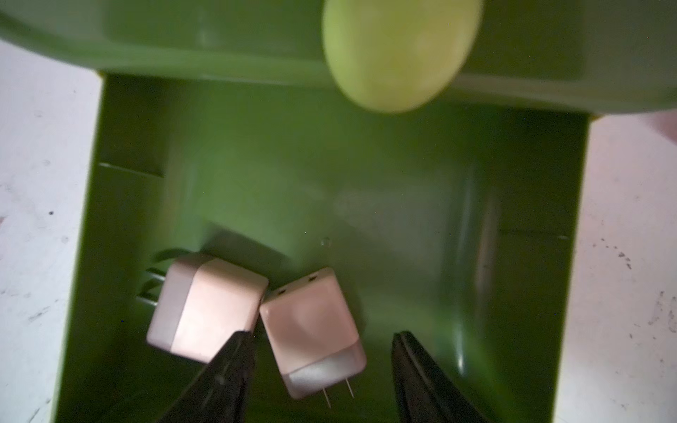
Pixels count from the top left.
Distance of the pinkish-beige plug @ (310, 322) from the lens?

11.2 cm

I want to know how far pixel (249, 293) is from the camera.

11.5 cm

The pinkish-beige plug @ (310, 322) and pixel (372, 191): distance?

7.5 cm

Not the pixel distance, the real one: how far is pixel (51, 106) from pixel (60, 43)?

12.3 cm

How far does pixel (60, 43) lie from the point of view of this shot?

6.1 cm

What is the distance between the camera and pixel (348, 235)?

14.0 cm

